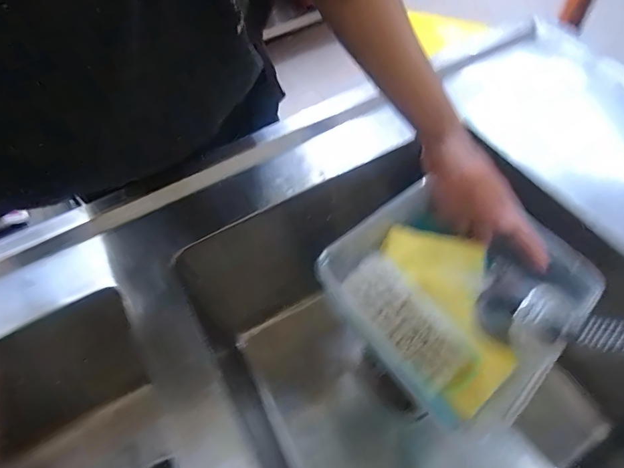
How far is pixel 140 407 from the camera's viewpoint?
2.592ft

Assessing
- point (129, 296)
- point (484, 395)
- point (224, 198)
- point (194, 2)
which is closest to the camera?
point (484, 395)

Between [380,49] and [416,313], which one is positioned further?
[380,49]

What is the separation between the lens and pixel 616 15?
0.961 meters

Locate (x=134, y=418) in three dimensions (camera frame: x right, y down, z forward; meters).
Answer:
(-0.342, 0.357, 0.773)

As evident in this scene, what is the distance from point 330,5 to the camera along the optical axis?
435 millimetres

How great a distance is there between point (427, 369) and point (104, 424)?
2.230 feet

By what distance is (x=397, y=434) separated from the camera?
0.686m

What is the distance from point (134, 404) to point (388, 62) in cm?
76.7

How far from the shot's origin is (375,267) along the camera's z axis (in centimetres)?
35.5

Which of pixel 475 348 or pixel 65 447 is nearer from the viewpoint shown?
pixel 475 348

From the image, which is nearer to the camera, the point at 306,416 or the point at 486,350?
the point at 486,350

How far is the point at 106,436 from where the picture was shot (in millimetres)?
726

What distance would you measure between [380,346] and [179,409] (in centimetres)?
21.1

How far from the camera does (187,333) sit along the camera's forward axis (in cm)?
44.1

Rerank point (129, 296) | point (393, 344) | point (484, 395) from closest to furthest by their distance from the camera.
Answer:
point (484, 395) < point (393, 344) < point (129, 296)

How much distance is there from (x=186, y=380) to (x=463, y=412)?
0.270 meters

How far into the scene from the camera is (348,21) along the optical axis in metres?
0.440

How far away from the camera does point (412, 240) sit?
1.290ft

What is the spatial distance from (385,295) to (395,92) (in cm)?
24.1

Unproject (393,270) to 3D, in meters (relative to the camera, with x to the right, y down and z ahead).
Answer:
(0.073, 0.032, 0.351)

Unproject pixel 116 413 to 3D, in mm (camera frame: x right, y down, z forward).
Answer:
(-372, 342, 761)

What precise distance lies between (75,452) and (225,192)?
53.4cm
